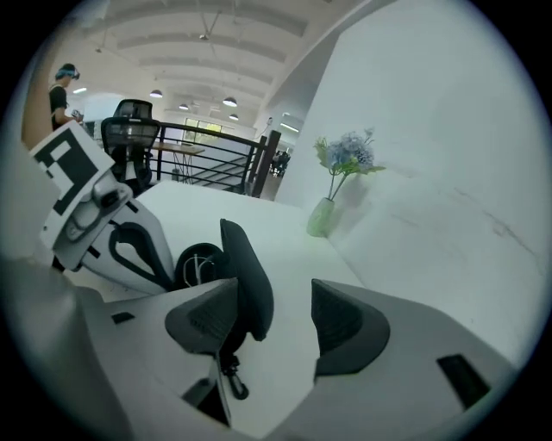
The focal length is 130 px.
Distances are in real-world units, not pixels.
Query: Report the point-to-point distance between point (233,215) and point (339,266). Tell me briefly.
Result: Close to 32.5cm.
Query: Pick the nearer of the upright lid seen at (247,276) and point (167,192). Tell me briefly.
Result: The upright lid seen at (247,276), it seems.
Query: How much is the distance from point (376,251) to the upright lid seen at (247,276)? Tell me briefly.
Result: About 31.1cm.
